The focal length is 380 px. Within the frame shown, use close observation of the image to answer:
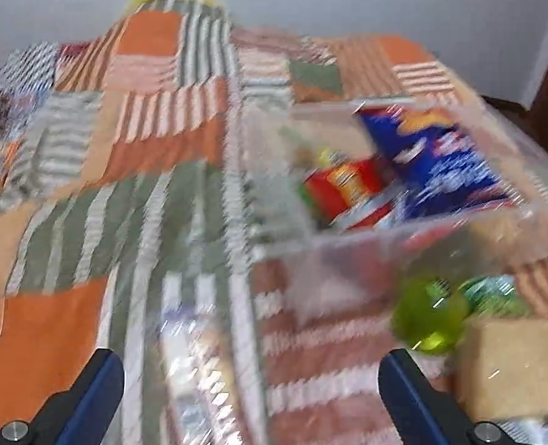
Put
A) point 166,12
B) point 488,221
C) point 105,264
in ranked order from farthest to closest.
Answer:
point 166,12 → point 105,264 → point 488,221

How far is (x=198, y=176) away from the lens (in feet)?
1.076

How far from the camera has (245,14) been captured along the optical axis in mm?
1424

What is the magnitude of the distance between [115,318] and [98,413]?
6.06 inches

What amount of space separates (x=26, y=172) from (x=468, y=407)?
495mm

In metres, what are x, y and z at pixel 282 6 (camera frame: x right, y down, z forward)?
(0.045, -0.923, 1.429)

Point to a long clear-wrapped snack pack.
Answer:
(203, 397)

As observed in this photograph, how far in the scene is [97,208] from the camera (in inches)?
12.18

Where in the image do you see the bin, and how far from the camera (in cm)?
(543,175), 27.7 cm

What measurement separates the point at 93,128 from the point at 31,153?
0.336ft

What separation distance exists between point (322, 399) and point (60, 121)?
19.64 inches

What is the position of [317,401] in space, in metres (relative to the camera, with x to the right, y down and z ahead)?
(0.026, 0.102, 0.200)

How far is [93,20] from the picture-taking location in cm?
125.8

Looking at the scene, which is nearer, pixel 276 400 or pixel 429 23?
pixel 276 400

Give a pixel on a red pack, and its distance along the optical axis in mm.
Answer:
[345,180], 250 mm

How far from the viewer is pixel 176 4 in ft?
2.362

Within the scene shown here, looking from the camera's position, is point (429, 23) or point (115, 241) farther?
point (429, 23)

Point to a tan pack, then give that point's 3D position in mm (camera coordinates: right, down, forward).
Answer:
[524, 366], at (138, 74, 163)

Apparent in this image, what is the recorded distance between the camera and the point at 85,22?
1.254 metres

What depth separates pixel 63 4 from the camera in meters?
1.164

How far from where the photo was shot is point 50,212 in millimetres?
316
